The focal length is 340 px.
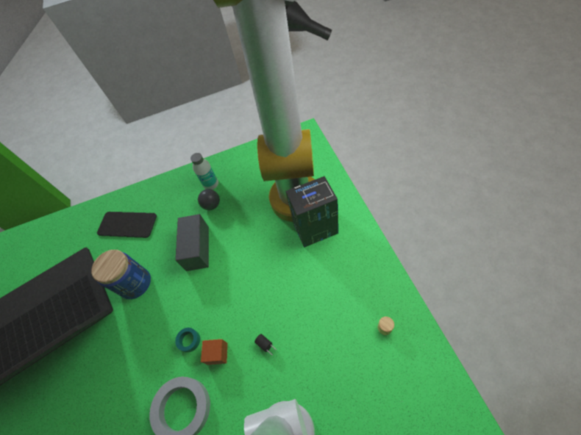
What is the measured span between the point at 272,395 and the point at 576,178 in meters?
1.94

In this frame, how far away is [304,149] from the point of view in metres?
0.70

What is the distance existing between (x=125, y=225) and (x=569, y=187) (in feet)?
6.70

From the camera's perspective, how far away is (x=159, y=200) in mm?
962

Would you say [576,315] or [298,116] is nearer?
[298,116]

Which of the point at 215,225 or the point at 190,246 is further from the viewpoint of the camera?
the point at 215,225

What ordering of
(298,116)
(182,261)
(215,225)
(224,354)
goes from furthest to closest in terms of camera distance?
(215,225)
(182,261)
(224,354)
(298,116)

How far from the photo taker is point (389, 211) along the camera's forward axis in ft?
5.93

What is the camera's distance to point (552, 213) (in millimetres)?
1686

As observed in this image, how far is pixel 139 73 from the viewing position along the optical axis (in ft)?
7.16

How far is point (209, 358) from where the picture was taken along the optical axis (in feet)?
2.26

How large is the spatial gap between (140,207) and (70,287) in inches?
10.23

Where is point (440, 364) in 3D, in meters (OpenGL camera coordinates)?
(0.292, -0.284, -0.666)

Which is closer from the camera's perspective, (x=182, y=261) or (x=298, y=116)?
(x=298, y=116)

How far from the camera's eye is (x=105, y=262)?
2.443 feet

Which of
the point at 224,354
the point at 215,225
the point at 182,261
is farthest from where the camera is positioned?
the point at 215,225

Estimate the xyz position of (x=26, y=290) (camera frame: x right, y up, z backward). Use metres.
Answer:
(-0.653, -0.181, -0.856)

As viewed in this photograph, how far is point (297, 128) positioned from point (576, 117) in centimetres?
211.3

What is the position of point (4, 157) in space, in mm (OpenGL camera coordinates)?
(-1399, 293, -1689)

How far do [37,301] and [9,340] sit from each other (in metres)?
0.10

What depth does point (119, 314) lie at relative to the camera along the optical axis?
2.641 feet

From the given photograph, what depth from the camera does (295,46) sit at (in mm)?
2646

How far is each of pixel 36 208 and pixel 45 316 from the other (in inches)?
59.73
